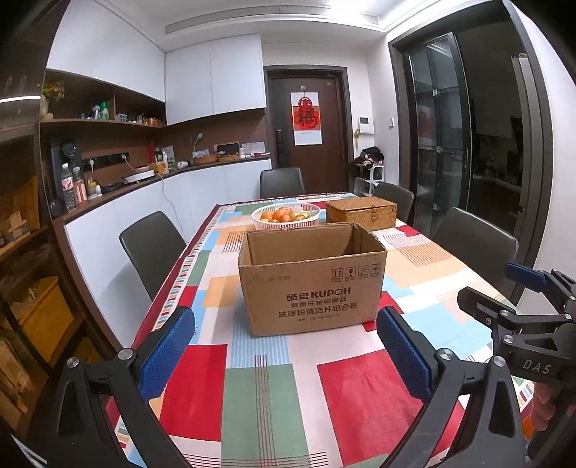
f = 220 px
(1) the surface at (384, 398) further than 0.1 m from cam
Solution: yes
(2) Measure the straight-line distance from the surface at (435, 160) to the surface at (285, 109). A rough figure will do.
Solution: 1.7 m
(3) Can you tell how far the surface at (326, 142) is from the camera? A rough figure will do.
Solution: 2.5 m
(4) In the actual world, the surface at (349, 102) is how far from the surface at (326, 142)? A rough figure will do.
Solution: 0.6 m
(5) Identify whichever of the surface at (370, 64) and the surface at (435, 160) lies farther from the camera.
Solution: the surface at (370, 64)
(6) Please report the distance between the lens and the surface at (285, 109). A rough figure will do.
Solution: 2.2 m
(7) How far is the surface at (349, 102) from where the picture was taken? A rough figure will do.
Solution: 2.1 m
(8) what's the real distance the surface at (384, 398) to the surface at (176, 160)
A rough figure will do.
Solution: 2.6 m
